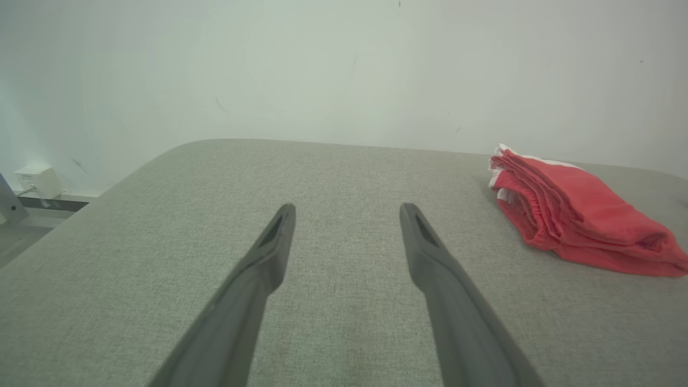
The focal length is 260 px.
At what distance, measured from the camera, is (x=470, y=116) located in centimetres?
63.1

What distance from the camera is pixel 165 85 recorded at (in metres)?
0.607

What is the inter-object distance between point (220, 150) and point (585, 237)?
0.502 m

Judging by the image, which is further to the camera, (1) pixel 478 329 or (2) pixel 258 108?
(2) pixel 258 108

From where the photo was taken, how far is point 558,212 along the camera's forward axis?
24.7 centimetres

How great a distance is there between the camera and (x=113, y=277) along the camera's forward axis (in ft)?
0.724

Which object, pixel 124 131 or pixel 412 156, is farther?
pixel 124 131

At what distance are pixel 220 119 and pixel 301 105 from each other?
0.693ft

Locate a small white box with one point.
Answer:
[38,180]

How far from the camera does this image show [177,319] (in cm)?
19.2

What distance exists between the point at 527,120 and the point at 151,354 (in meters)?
0.801

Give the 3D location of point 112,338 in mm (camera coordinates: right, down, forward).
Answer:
(-167, 96, 178)

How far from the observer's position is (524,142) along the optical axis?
659mm

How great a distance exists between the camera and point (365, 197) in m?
0.319

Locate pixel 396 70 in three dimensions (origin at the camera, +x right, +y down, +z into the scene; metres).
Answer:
(0.117, -0.305, 0.586)

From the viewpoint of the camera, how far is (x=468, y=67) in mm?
578

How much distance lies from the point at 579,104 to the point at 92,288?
925 millimetres

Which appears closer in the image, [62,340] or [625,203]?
[62,340]
